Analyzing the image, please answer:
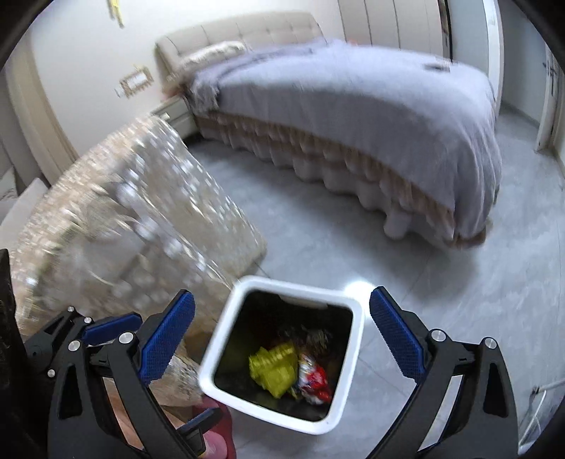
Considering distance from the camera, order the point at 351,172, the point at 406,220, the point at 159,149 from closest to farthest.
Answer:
the point at 159,149
the point at 406,220
the point at 351,172

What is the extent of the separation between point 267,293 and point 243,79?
0.938 meters

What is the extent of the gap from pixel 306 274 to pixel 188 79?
1620mm

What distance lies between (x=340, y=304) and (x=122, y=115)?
82.67 inches

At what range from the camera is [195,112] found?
138.1 cm

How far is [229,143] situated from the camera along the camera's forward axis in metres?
1.345

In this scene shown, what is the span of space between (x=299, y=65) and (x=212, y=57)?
3.294ft

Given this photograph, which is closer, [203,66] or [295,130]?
[295,130]

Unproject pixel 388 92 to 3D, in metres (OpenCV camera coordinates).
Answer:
(0.257, -0.337, 0.399)

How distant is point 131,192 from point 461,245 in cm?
70.8

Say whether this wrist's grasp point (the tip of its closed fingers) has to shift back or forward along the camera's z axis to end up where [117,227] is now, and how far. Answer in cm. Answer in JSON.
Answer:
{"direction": "forward", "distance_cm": 5.3}

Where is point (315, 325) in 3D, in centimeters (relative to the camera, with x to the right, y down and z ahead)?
(7.1, 19.9, 42.8)

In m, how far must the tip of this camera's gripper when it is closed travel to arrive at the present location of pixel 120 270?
0.194

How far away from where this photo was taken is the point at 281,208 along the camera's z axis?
0.866 metres

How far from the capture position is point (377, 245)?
660mm

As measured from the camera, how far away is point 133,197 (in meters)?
0.201

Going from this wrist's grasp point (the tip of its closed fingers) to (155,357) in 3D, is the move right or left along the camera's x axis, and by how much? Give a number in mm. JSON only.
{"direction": "left", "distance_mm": 51}

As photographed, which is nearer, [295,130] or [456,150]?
[456,150]

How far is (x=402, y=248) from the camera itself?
631 millimetres

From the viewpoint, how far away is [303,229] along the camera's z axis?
775 millimetres

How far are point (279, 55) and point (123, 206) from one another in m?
1.565

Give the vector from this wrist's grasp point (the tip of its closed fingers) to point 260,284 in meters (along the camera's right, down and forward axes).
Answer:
(-0.035, 0.047, 0.210)

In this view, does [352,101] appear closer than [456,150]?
No

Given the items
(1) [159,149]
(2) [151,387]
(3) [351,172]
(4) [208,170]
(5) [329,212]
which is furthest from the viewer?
(4) [208,170]

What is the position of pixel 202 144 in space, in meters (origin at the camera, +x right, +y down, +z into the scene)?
(-0.640, -0.702, 1.558)

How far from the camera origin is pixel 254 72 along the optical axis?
0.786 meters

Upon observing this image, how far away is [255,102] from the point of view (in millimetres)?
820
